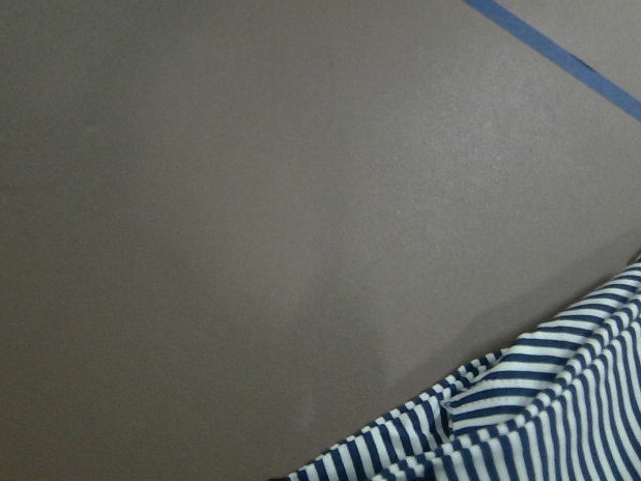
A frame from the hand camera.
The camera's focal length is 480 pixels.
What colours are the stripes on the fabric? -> The stripes are dark navy blue and white.
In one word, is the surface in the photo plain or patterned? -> Plain.
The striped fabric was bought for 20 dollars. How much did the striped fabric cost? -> 20 dollars.
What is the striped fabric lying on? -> A plain brownish-grey surface.
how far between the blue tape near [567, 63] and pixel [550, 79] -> 1.4 cm
